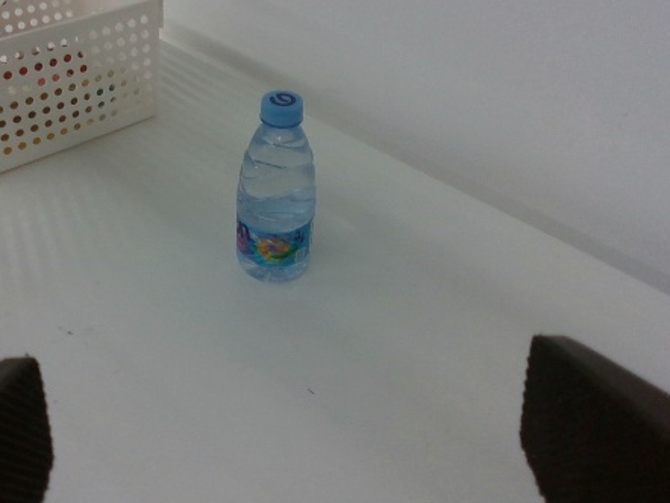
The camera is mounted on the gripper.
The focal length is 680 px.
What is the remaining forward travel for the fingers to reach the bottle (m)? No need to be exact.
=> 0.40 m
